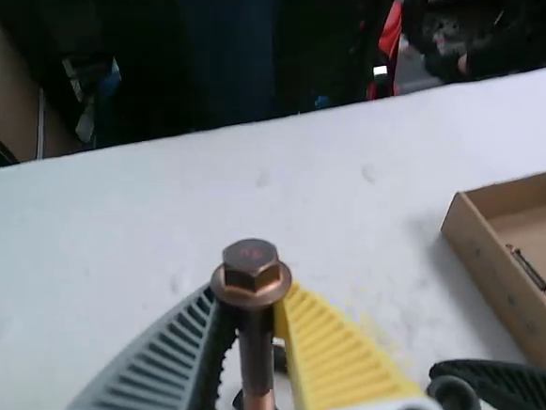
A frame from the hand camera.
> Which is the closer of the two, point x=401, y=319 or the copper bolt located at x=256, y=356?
The copper bolt located at x=256, y=356, I think.
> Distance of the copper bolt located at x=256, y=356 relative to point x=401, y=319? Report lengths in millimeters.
About 274 mm, straight-line.
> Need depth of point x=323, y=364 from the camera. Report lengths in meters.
0.090 m or so.
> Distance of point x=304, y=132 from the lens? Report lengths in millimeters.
552 mm from the camera.
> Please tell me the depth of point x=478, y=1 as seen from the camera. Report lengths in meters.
I'd estimate 2.218 m.
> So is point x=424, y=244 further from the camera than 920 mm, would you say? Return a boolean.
false
